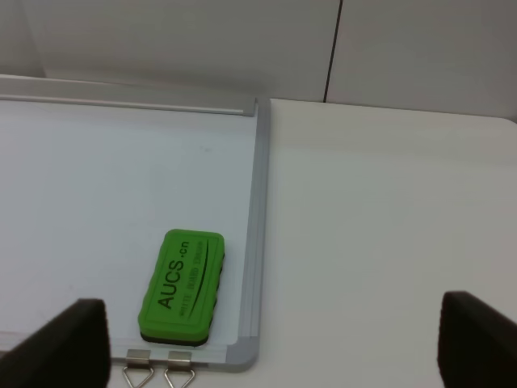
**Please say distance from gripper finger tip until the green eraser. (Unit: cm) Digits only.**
31.6

